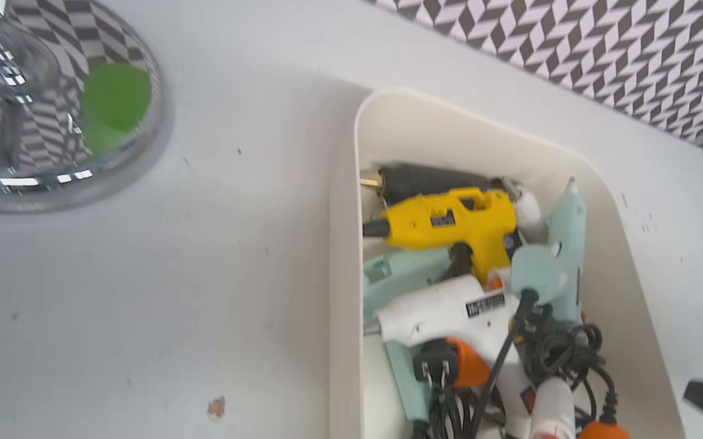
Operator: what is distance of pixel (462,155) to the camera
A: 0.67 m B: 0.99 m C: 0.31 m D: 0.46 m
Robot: C
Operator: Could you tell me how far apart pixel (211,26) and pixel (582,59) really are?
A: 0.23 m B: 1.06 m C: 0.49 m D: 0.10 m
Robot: C
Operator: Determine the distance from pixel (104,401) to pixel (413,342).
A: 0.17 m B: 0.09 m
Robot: A
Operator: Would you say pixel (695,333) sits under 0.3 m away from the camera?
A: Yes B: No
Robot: B
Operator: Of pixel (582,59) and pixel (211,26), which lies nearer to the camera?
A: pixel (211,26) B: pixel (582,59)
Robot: A
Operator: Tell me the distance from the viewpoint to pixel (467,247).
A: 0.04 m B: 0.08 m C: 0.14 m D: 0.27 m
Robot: D
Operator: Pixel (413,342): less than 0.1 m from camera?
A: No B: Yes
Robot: A
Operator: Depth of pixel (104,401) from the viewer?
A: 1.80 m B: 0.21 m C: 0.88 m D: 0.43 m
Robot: B
